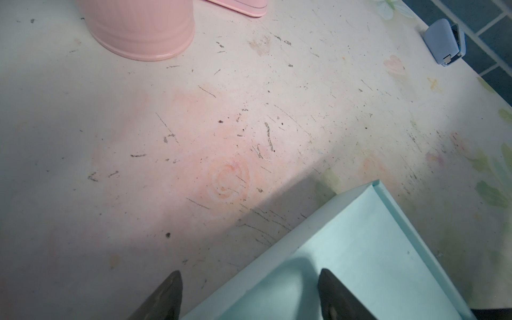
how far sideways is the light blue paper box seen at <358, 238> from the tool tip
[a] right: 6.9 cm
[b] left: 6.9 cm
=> a
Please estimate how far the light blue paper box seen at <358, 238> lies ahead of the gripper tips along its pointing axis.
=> 2.1 cm.
